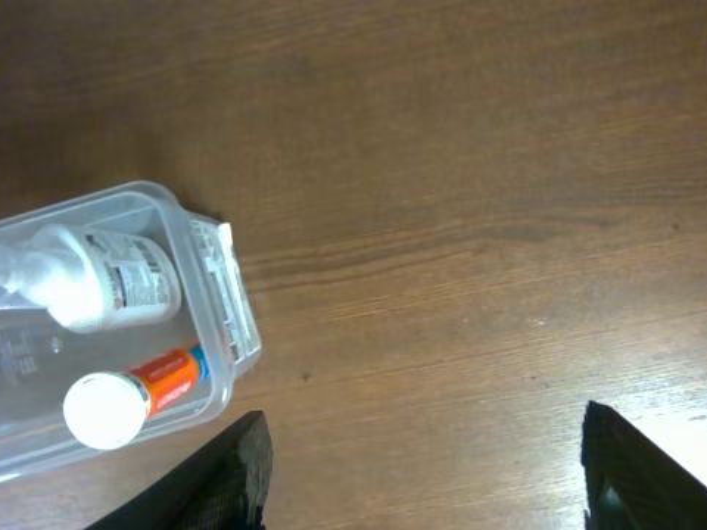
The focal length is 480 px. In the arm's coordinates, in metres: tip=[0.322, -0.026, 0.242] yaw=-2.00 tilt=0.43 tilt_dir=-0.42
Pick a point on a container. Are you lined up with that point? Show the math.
Container: at (16, 359)
Spot straight below the gripper: (409, 312)
Gap right in the picture ~ -0.294 m
Gap up in the picture ~ -0.038 m
Picture right, in the arm's axes = (cos(yaw), sin(yaw)) = (cos(-2.00), sin(-2.00)) = (-0.416, -0.909)
Picture up, in the arm's axes = (-sin(yaw), cos(yaw)) = (0.909, -0.416)
Move = gap right * picture right + gap up * picture up = -0.294 * (-0.416, -0.909) + (-0.038) * (0.909, -0.416) = (0.088, 0.283) m
New position = tip + move = (0.322, -0.026) + (0.088, 0.283) = (0.410, 0.257) m
Distance to move = sqrt(0.088**2 + 0.283**2) = 0.296 m
Lined up (within 0.02 m)? 0.296 >= 0.02, so no
